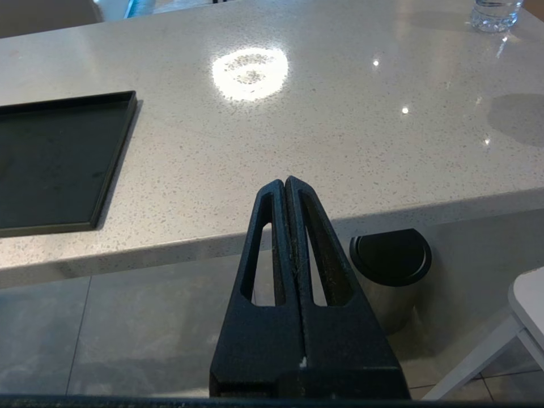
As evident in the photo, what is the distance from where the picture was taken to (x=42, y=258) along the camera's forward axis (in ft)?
1.167

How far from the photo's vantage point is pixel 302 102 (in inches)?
19.40

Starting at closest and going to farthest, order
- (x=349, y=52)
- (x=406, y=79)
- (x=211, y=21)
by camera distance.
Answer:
(x=406, y=79), (x=349, y=52), (x=211, y=21)

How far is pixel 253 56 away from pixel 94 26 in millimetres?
383

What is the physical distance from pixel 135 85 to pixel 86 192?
22.7 centimetres

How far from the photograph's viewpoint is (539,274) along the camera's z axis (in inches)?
16.73

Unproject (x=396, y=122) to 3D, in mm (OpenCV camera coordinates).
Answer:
(153, -99, 452)

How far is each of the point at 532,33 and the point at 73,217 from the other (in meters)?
0.685

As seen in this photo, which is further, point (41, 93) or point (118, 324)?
point (118, 324)

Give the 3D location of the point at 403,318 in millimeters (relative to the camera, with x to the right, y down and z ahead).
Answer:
(366, 321, 1023)

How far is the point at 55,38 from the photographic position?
2.309 feet

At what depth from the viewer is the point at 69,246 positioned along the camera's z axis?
363 mm

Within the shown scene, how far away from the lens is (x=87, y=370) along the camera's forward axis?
1.060 metres

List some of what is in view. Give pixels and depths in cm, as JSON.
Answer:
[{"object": "steel bin", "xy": [390, 266], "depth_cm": 89.6}]

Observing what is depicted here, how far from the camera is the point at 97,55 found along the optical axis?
636 millimetres

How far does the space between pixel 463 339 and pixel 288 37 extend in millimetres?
786

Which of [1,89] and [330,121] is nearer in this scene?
[330,121]

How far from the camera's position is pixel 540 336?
1.269 ft
